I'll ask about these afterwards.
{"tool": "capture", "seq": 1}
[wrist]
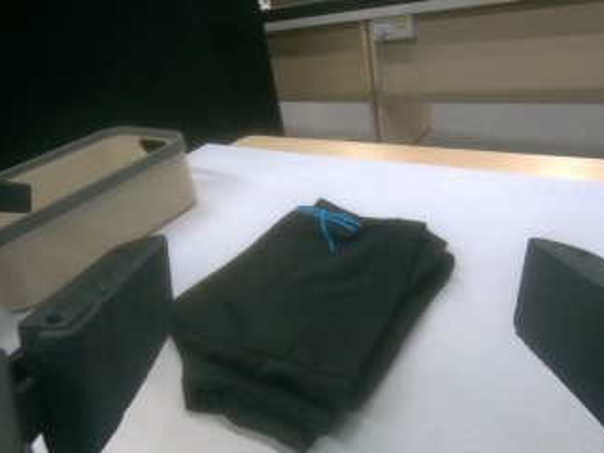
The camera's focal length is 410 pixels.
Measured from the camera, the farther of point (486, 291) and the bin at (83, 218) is the bin at (83, 218).
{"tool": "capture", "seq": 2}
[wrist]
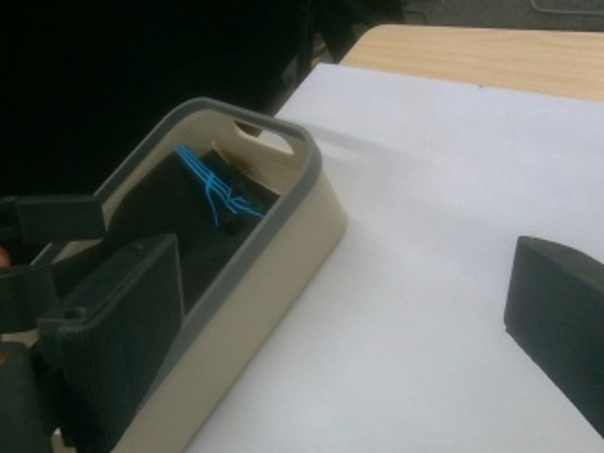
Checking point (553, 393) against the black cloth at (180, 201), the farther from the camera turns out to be the black cloth at (180, 201).
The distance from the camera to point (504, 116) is 33.1 centimeters.
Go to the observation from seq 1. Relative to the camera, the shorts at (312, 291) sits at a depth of 31.8 centimeters.
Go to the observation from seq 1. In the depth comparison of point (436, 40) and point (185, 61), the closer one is point (185, 61).
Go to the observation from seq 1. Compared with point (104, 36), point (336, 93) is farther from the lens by 102.3 centimeters.
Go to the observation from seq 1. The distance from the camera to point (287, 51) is 193.3 centimeters.
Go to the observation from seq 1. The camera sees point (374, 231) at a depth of 35.4 centimeters.
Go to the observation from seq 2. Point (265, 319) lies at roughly 30.2 centimeters from the camera.
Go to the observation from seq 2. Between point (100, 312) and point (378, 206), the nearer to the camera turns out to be point (100, 312).
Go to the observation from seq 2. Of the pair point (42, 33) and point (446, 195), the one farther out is point (42, 33).
